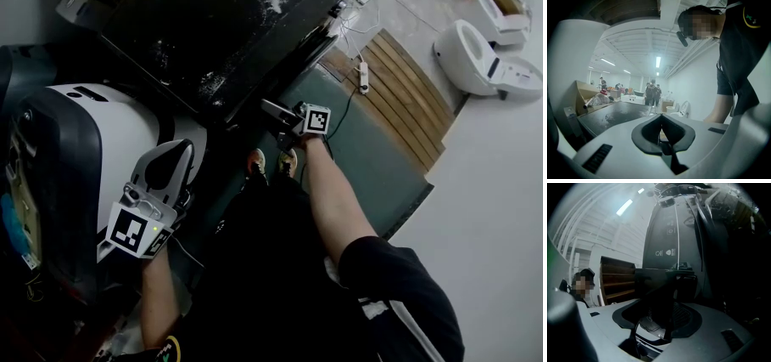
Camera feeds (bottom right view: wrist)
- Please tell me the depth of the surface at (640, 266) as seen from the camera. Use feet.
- Maybe 6.9 ft.
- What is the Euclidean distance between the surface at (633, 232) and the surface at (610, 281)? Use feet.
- Roughly 7.0 ft.
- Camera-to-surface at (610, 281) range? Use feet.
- 3.3 ft or so.
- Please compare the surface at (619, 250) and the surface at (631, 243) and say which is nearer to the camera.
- Should be the surface at (619, 250).
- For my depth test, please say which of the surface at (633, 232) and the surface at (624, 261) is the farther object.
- The surface at (633, 232) is farther.
